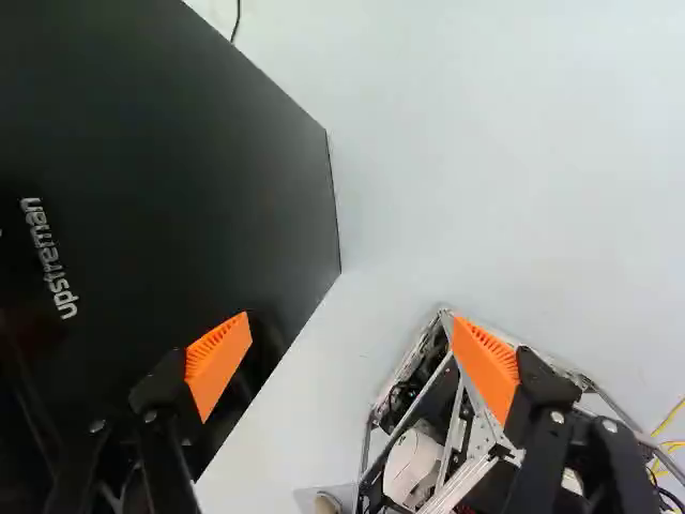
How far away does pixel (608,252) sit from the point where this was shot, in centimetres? I'd say 74.3 centimetres.
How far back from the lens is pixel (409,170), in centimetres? I'd estimate 79.3 centimetres.
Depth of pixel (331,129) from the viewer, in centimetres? Depth: 80.5 centimetres.
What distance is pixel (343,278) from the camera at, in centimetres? It's roughly 91.4 centimetres from the lens.
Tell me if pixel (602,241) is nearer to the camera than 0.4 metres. no
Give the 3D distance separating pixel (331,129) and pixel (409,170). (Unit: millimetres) Close to 279 millimetres.
